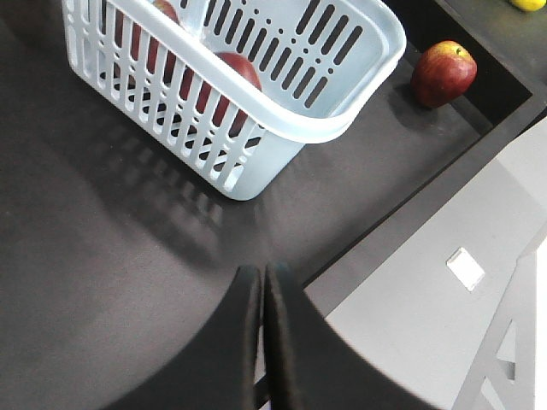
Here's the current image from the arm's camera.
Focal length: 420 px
- ok so point [150, 19] and point [275, 58], which one is further away from the camera in this shot
= point [275, 58]
- Estimate the camera's range to point [186, 106]. Answer in inches. Digits only.
= 12.7
- Who's closer to the camera, point [214, 198] or point [46, 203]?
= point [46, 203]
- Which is nearer to us in this shot, point [521, 303] or point [86, 246]?
= point [86, 246]
- What distance separates point [86, 246] from point [275, 58]? Answer in inches. Digits only.
= 10.4
- Find the real distance, not the image one, between point [150, 19] and point [214, 198]. Answer in inches. Digits only.
= 6.7
- Measure point [186, 106] to point [46, 203], straight line. Answer in inches. Digits only.
= 5.2
